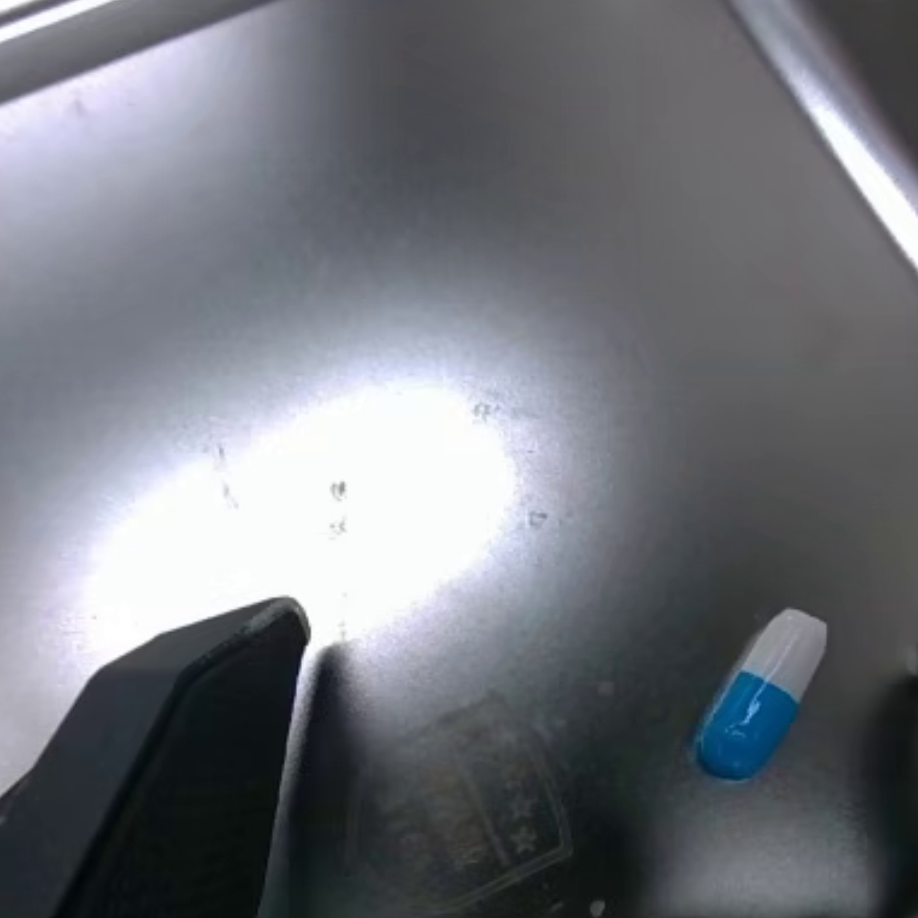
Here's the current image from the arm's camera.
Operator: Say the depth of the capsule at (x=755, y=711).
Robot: approx. 10.4 cm
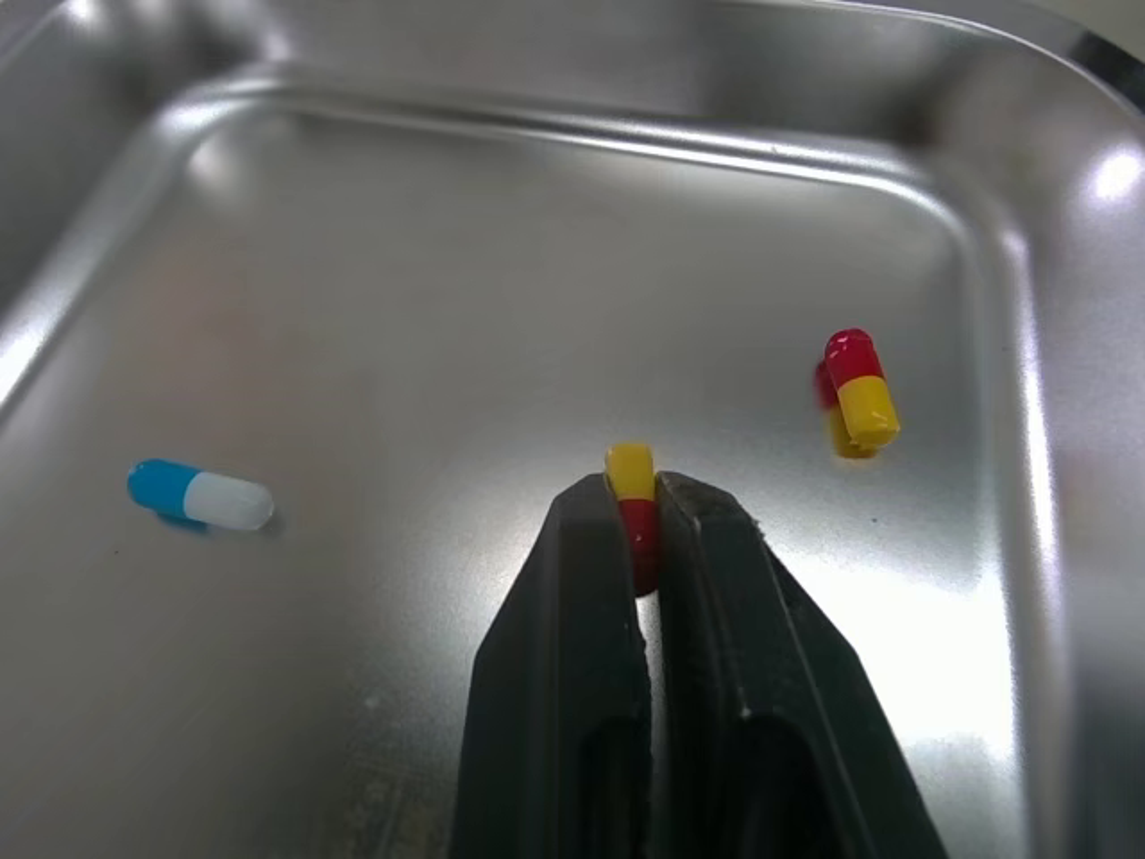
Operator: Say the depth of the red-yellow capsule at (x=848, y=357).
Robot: approx. 11.1 cm
